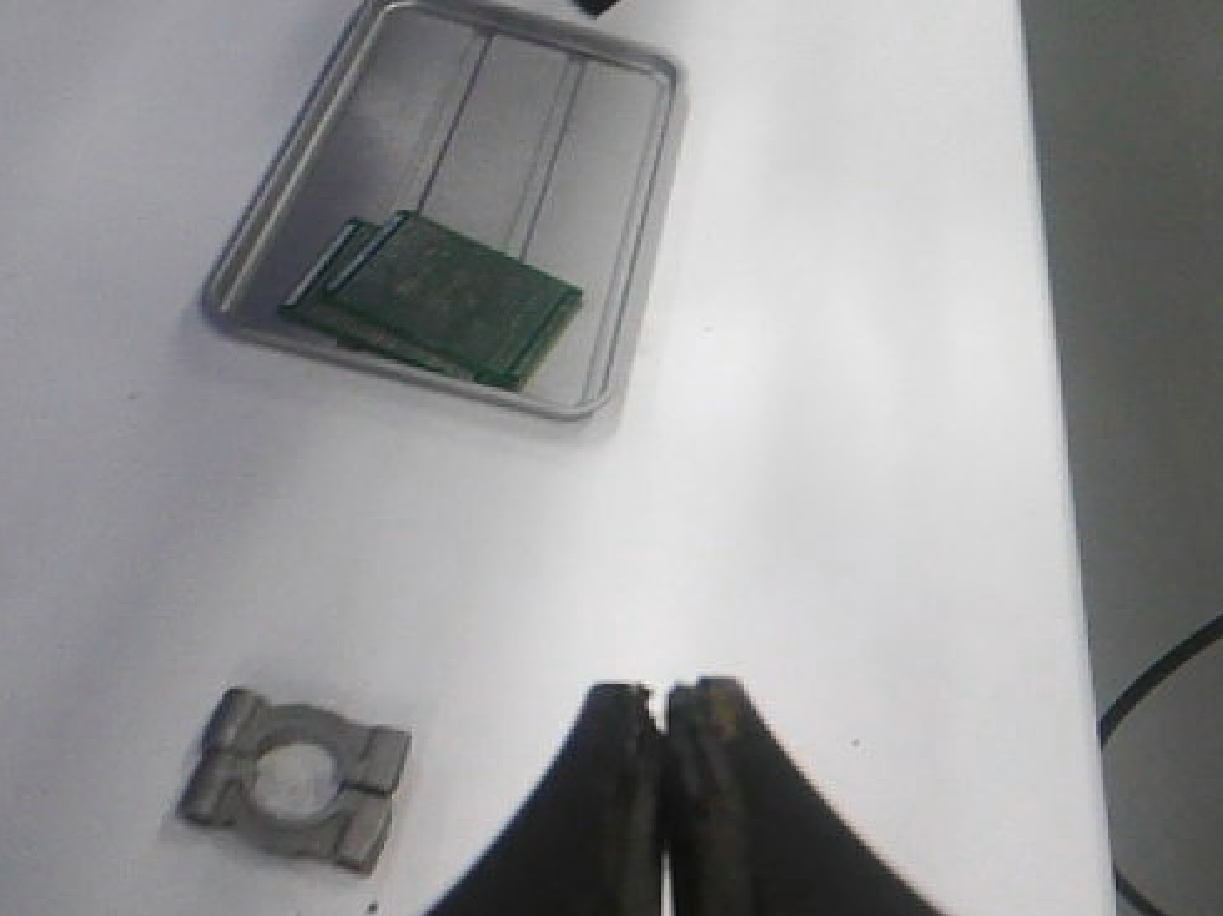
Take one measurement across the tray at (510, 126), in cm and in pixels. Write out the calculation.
True size ~ 14.8 cm
Edges: (282, 146), (652, 249)
Size in pixels = sqrt((652 - 282)**2 + (249 - 146)**2) = 384 px
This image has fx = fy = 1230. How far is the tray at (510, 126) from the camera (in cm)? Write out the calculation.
Distance = focal length * true size / size in pixels = 1230 * 14.8 / 384 = 47.4 cm
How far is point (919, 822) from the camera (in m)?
0.374
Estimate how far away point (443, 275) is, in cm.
45.8
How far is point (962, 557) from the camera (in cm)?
44.0
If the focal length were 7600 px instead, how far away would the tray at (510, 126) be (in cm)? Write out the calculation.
Distance = focal length * true size / size in pixels = 7600 * 14.8 / 384 = 292.9 cm
